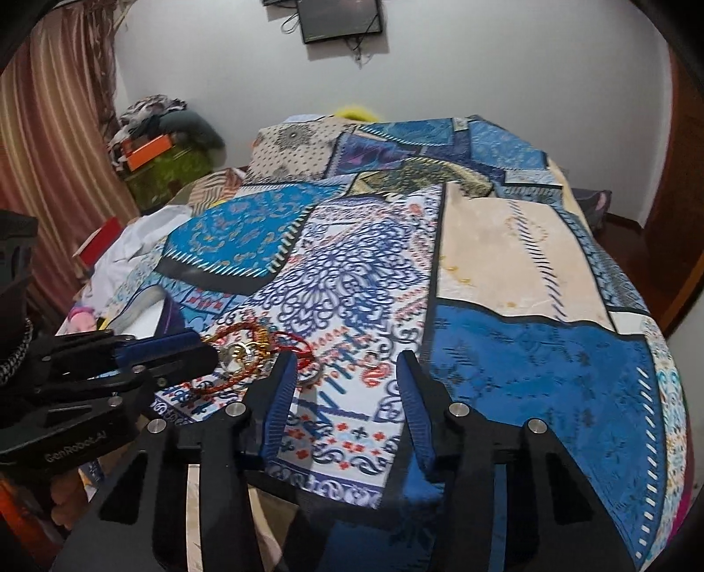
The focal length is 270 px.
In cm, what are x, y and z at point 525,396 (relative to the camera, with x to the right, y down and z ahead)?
(9.2, 5.3, 10.7)

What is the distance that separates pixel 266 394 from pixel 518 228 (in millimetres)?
293

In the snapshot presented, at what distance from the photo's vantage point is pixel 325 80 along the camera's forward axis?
110.5cm

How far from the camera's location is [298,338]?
0.163 metres

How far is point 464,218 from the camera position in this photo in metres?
0.248

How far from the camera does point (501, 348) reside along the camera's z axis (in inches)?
5.33

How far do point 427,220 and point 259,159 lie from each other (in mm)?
539

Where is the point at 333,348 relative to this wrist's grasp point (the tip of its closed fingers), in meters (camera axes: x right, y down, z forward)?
(-0.006, -0.004, 0.025)

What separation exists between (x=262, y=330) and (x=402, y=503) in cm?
13.2

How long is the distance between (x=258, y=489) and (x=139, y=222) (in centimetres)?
104.1

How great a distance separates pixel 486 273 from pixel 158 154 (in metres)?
1.661

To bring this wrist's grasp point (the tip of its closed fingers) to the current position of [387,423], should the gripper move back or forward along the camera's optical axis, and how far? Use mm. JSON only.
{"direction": "back", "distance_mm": 18}

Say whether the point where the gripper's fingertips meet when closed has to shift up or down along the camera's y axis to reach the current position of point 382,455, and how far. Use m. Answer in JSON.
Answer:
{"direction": "down", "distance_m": 0.031}

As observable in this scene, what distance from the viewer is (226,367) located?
0.154 metres

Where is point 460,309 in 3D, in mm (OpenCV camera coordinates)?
(74, 12, 160)

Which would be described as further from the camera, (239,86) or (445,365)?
(239,86)

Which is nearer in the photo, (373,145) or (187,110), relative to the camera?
(373,145)

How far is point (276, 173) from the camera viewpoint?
57.6cm

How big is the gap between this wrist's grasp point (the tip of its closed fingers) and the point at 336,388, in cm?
1.5

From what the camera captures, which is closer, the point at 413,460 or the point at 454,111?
the point at 413,460

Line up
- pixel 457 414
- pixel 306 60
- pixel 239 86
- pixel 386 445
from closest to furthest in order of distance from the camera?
pixel 457 414 → pixel 386 445 → pixel 306 60 → pixel 239 86

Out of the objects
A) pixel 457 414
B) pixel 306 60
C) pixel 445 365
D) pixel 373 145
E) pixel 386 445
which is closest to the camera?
pixel 457 414

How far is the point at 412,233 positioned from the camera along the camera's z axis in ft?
0.716

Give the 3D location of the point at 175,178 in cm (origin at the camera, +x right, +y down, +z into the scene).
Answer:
(-98.8, -66.6, 128.4)

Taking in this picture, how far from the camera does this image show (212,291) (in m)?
0.275

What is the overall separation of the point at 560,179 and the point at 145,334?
774 millimetres

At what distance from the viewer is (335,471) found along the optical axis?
0.091 metres
